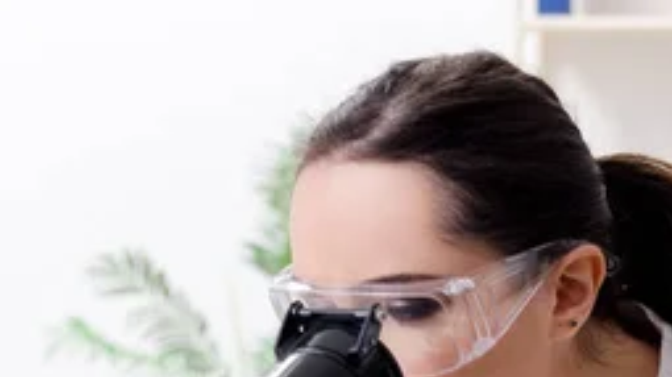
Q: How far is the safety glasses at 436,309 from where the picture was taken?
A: Roughly 226.3 centimeters
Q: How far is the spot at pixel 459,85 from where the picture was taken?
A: Roughly 239.7 centimeters
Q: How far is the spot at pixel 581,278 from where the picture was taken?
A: Roughly 242.4 centimeters
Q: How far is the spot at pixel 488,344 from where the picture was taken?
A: Roughly 228.9 centimeters
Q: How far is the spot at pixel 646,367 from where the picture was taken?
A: Roughly 257.0 centimeters
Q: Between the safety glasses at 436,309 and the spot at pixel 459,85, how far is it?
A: Roughly 20.7 centimeters
